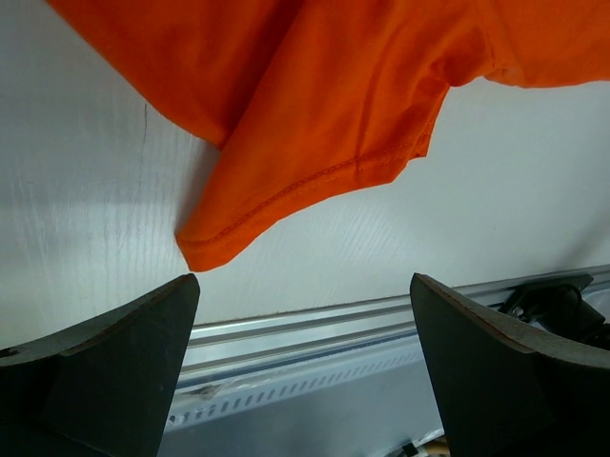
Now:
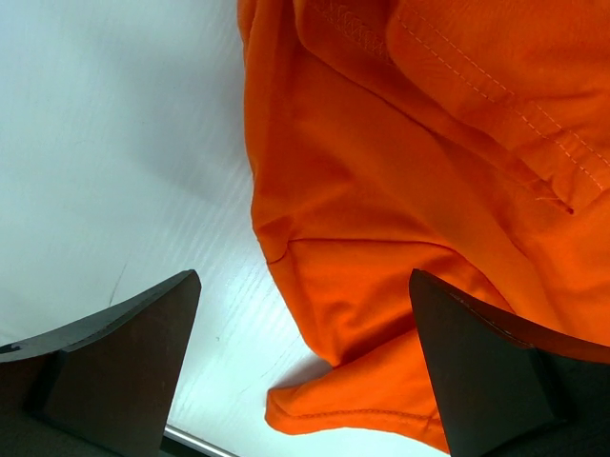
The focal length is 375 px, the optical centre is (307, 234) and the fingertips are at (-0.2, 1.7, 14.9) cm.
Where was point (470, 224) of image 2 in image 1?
out of view
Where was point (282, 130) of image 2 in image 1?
out of view
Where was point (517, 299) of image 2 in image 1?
out of view
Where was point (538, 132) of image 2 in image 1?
out of view
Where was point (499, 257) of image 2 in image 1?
out of view
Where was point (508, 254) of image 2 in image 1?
out of view
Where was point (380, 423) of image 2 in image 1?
[311, 194]
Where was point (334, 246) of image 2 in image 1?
out of view
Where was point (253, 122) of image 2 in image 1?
out of view
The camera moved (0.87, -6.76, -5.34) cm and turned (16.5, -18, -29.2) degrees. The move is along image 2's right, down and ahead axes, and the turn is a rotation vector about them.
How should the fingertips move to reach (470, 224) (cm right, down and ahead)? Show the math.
Same point in image 1: out of view, so can't triangulate
Estimated depth ≈ 15.4 cm
Right of the camera = (x - centre x) × depth / focal length = (470 - 307) × 15.4 / 375 = 6.7 cm
Down from the camera = (y - centre y) × depth / focal length = (224 - 234) × 15.4 / 375 = -0.4 cm
From the fingertips = (right, down, depth) - fingertips = (6.7, -0.4, 15.4) - (-0.2, 1.7, 14.9) = (6.9, -2.1, 0.5) cm
Between the fingers? no
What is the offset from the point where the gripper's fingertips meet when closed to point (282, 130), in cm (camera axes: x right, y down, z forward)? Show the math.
Same point in image 1: out of view, so can't triangulate
Estimated depth ≈ 14.3 cm
Right of the camera = (x - centre x) × depth / focal length = (282 - 307) × 14.3 / 375 = -1.0 cm
Down from the camera = (y - centre y) × depth / focal length = (130 - 234) × 14.3 / 375 = -4.0 cm
From the fingertips = (right, down, depth) - fingertips = (-1.0, -4.0, 14.3) - (-0.2, 1.7, 14.9) = (-0.8, -5.7, -0.6) cm
Between the fingers? no
